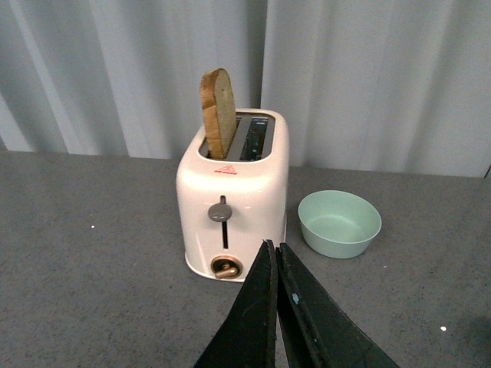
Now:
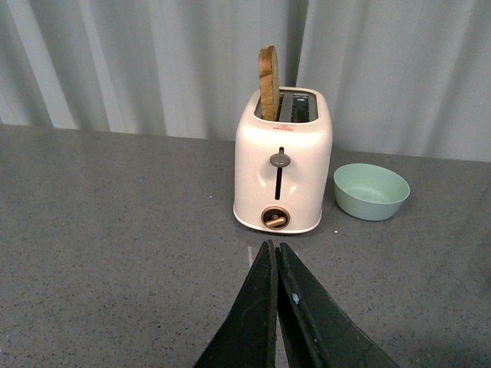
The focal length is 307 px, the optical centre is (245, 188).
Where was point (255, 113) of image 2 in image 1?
[200, 150]
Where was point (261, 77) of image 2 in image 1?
[204, 108]
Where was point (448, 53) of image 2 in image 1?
[423, 64]
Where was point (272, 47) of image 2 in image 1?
[218, 71]
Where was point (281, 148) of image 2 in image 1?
[223, 197]
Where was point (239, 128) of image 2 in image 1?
[179, 172]
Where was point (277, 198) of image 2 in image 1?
[225, 247]
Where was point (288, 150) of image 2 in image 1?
[231, 198]
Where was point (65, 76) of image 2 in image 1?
[12, 96]
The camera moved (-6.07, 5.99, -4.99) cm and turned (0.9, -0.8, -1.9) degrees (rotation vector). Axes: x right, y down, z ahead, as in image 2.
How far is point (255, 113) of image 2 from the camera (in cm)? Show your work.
In image 1: (200, 150)
Lens distortion: small
Corrected for the turn = (200, 150) rotated by (-0.9, 0.8, 1.9) degrees = (206, 154)
Parallax in x = 206 - 255 = -49 px
Pixels from centre = 206 - 245 = -39 px
Depth = (focal length * move right - pixels from centre * move ahead) / parallax = (307 * (-6.07) - (-39) * (-4.99)) / (-49) = (-1863.49 - 194.61) / (-49) = -2058.1 / (-49) = 42.0 cm
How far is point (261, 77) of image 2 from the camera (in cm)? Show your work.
In image 1: (204, 108)
Lens distortion: small
Corrected for the turn = (204, 108) rotated by (-0.9, 0.8, 1.9) degrees = (211, 112)
Parallax in x = 211 - 261 = -50 px
Pixels from centre = 211 - 245 = -34 px
Depth = (focal length * move right - pixels from centre * move ahead) / parallax = (307 * (-6.07) - (-34) * (-4.99)) / (-50) = (-1863.49 - 169.66) / (-50) = -2033.15 / (-50) = 40.7 cm
